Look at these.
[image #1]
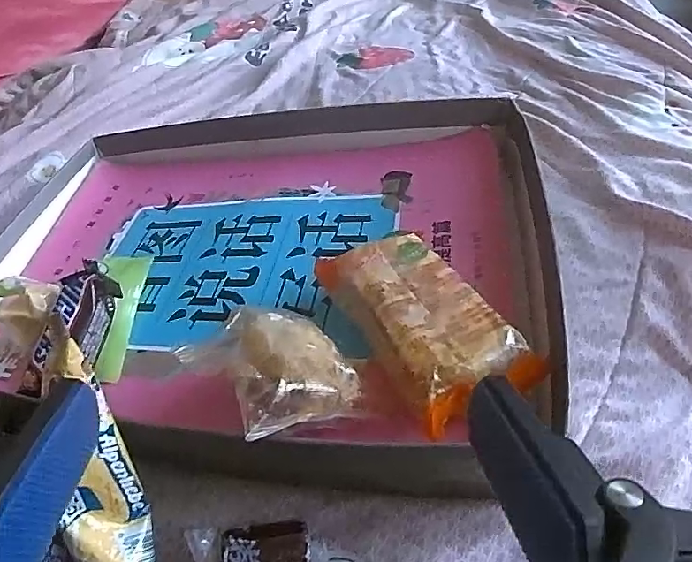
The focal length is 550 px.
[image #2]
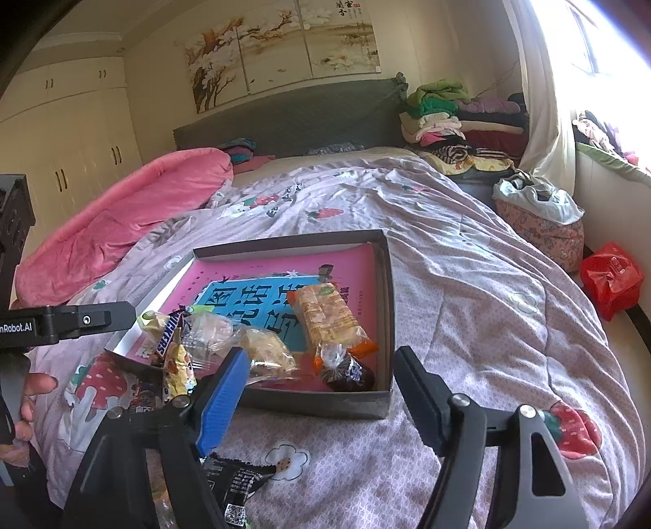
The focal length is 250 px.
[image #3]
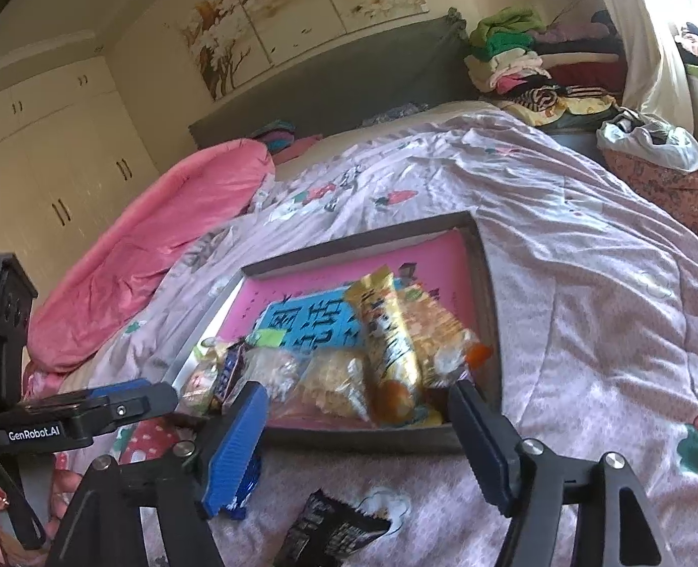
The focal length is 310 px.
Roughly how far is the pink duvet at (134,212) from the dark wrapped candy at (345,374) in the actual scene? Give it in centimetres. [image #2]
83.5
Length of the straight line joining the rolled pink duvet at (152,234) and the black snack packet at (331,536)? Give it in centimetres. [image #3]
84.1
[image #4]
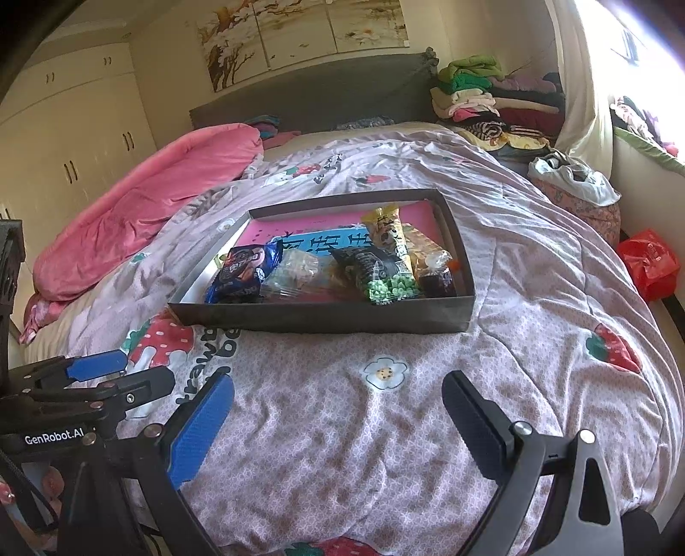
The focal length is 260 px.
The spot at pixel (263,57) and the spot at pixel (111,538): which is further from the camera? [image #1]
spot at pixel (263,57)
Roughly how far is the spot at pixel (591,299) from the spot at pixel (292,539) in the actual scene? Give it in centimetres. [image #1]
15.9
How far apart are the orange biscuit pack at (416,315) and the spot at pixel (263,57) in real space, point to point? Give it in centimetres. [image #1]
41.1
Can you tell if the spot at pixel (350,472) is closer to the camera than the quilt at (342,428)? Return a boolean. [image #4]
True
